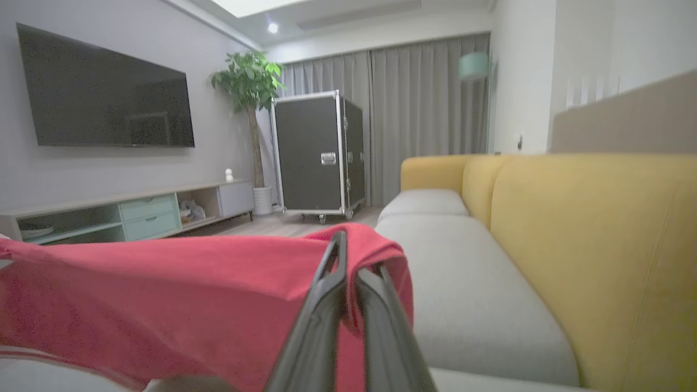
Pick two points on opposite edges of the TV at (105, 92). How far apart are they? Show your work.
Physical size ~ 71.7 cm
Opposite edges: (104, 146), (106, 48)
Apparent size = sqrt((106 - 104)**2 + (146 - 48)**2) = 98 px
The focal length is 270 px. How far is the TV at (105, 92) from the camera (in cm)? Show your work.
Distance = focal length * physical size / apparent size = 270 * 71.7 / 98 = 197.5 cm
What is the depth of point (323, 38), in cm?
347.4
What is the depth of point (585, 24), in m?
1.291
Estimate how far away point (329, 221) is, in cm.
289.5
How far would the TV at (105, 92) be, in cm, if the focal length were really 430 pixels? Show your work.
Distance = focal length * physical size / apparent size = 430 * 71.7 / 98 = 314.6 cm
